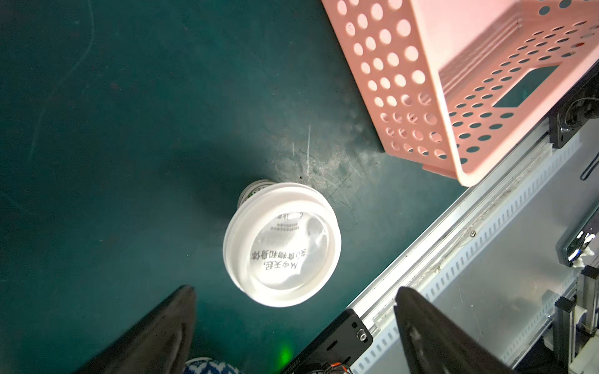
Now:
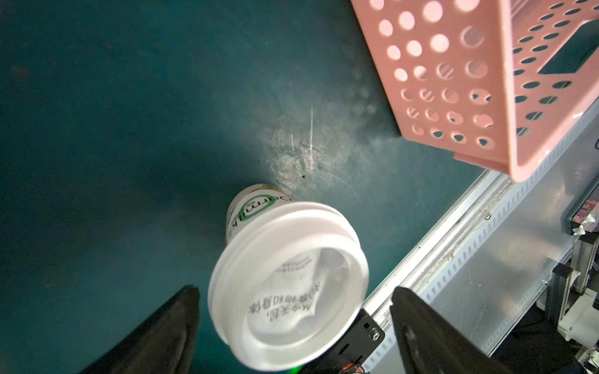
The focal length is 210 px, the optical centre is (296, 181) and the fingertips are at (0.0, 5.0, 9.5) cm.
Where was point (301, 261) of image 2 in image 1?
[291, 225]
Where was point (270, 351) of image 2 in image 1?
[265, 293]
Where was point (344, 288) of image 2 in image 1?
[323, 253]
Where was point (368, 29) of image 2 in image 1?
[354, 68]
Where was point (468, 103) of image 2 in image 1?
[424, 124]
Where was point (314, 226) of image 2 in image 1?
[301, 196]
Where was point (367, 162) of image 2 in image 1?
[355, 171]
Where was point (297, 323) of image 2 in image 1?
[287, 278]
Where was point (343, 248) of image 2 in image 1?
[322, 215]
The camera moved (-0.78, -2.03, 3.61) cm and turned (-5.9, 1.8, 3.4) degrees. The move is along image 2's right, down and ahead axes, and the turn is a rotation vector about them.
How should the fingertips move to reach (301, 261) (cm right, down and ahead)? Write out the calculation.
Same point in image 1: (291, 225)
Lens distortion: small
With the camera's turn undone = (291, 225) rotated by (5.9, -1.8, -3.4) degrees = (286, 203)
Parallax in y = 203 - 261 = -58 px
Pixels from centre = 203 - 181 = 22 px
Depth = (focal length * move down - pixels from centre * move ahead) / parallax = (210 * (-2.03) - 22 * 3.61) / (-58) = (-426.3 - 79.42) / (-58) = -505.72 / (-58) = 8.7 cm
Right of the camera ~ 0.2 cm
Down from the camera ~ 3.1 cm
From the fingertips = (right, down, depth) - fingertips = (0.2, 3.1, 8.7) - (0.0, 5.0, 9.5) = (0.2, -1.9, -0.8) cm
Between the fingers? no
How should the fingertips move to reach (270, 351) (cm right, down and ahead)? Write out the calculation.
Same point in image 1: (265, 293)
Lens distortion: small
With the camera's turn undone = (265, 293) rotated by (5.9, -1.8, -3.4) degrees = (266, 269)
Parallax in y = 269 - 351 = -82 px
Pixels from centre = 269 - 181 = 88 px
Depth = (focal length * move down - pixels from centre * move ahead) / parallax = (210 * (-2.03) - 88 * 3.61) / (-82) = (-426.3 - 317.68) / (-82) = -743.98 / (-82) = 9.1 cm
Right of the camera ~ -1.1 cm
Down from the camera ~ 6.9 cm
From the fingertips = (right, down, depth) - fingertips = (-1.1, 6.9, 9.1) - (0.0, 5.0, 9.5) = (-1.1, 1.9, -0.4) cm
Between the fingers? maybe
